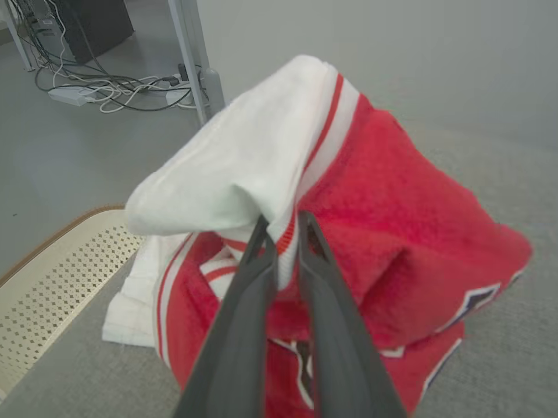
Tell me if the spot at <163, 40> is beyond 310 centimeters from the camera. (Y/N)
N
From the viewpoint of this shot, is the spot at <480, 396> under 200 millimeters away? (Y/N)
Y
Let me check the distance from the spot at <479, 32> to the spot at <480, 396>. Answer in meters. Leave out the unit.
0.507
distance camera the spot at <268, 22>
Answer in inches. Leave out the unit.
22.0
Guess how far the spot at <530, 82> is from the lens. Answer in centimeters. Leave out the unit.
41.0
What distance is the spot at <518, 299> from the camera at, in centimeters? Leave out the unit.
14.4
